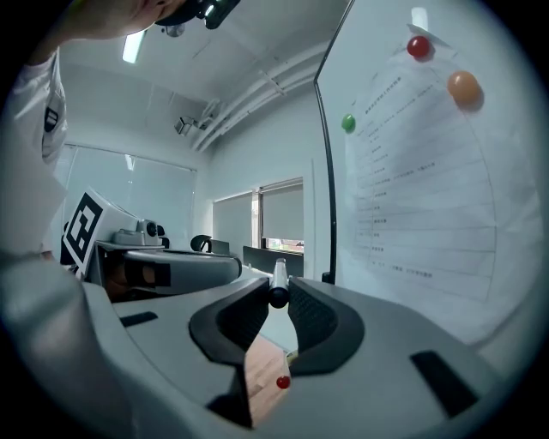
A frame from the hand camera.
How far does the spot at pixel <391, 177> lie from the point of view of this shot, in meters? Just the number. 0.118
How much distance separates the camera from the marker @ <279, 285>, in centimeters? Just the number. 10.1
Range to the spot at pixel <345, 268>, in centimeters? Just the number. 15.2
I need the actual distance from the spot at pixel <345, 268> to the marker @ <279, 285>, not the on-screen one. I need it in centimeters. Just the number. 10.2
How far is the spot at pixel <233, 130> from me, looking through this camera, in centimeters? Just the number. 208.5
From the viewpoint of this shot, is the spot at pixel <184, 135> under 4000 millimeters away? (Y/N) Y
